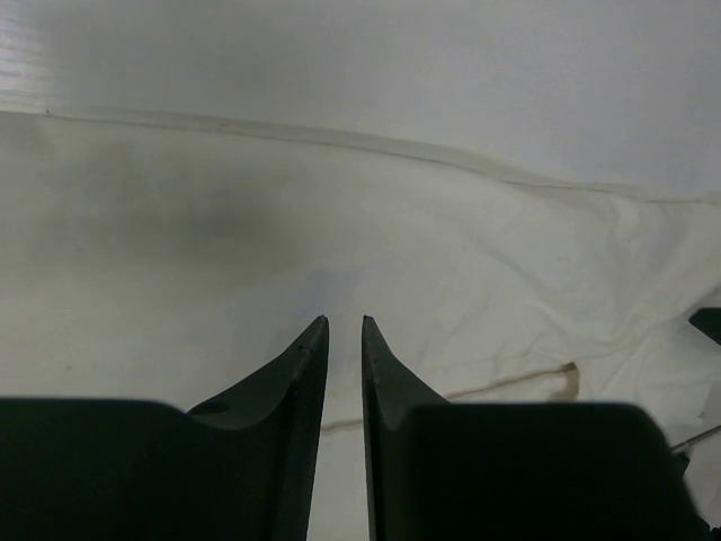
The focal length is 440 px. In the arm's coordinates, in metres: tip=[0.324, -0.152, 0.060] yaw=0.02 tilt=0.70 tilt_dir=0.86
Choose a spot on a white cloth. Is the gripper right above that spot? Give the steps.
White cloth: pixel (451, 237)
Going straight down, the gripper lands at: (289, 275)
Offset right in the picture ~ 0.086 m
Offset up in the picture ~ 0.005 m
Picture right, in the arm's axes = (cos(yaw), sin(yaw)) = (cos(0.02), sin(0.02)) = (1.000, 0.020)
Picture up, in the arm's axes = (-sin(yaw), cos(yaw)) = (-0.020, 1.000)
Move = offset right * picture right + offset up * picture up = 0.086 * (1.000, 0.020) + 0.005 * (-0.020, 1.000) = (0.086, 0.007) m
Target = tip + move = (0.324, -0.152) + (0.086, 0.007) = (0.410, -0.145) m
Length of the move = sqrt(0.086**2 + 0.007**2) = 0.086 m
Lined up (within 0.02 m)? 0.086 >= 0.02, so no
